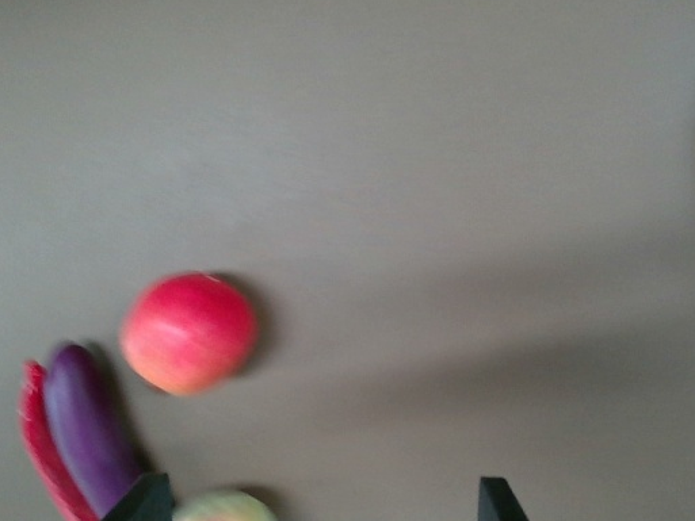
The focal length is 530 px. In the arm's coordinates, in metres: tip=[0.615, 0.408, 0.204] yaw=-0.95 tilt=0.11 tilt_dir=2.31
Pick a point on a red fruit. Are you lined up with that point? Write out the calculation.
Red fruit: at (190, 329)
Going straight down, the gripper lands at: (378, 347)
Offset right in the picture ≈ -0.112 m
Offset up in the picture ≈ 0.021 m
Picture right, in the arm's axes = (cos(yaw), sin(yaw)) = (cos(-0.95), sin(-0.95)) = (0.582, -0.813)
Picture up, in the arm's axes = (-sin(yaw), cos(yaw)) = (0.813, 0.582)
Move = offset right × picture right + offset up × picture up = -0.112 × (0.582, -0.813) + 0.021 × (0.813, 0.582) = (-0.048, 0.103) m
Goal = tip + move = (0.615, 0.408) + (-0.048, 0.103) = (0.567, 0.511) m
Distance to move = √((-0.048)² + 0.103²) = 0.114 m
Lined up (within 0.02 m)? 0.114 ≥ 0.02, so no
